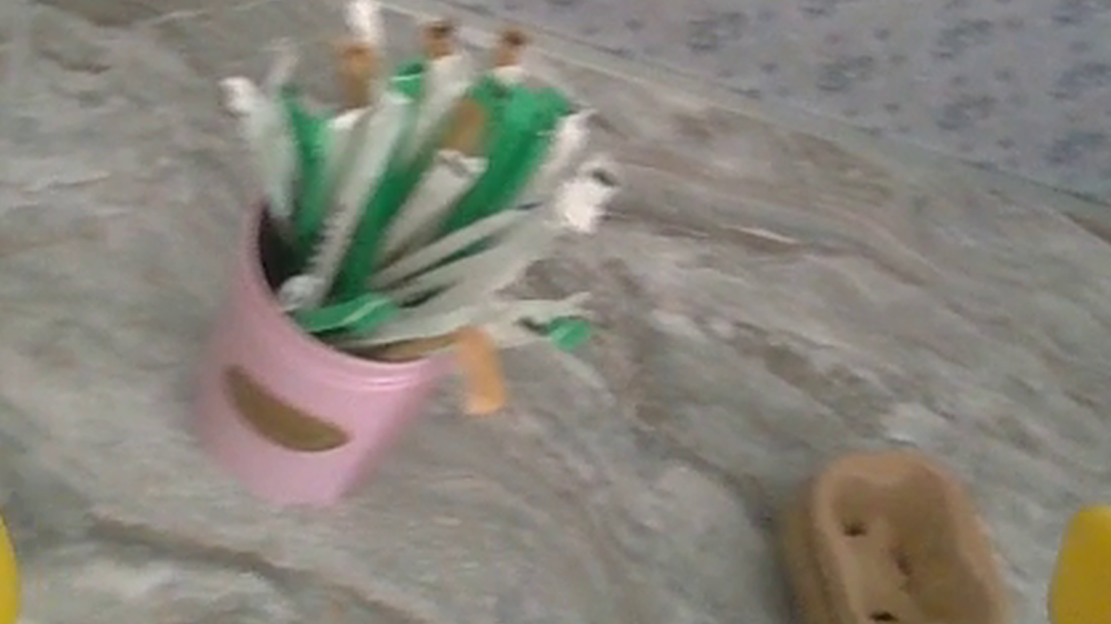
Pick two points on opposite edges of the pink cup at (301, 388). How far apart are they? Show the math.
Real span: about 9.3 cm
Opposite edges: (218, 322), (383, 452)
Span in pixels = sqrt((383 - 218)^2 + (452 - 322)^2) = 210 px
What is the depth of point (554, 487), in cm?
55.4
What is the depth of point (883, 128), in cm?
85.6
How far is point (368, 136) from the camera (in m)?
0.37
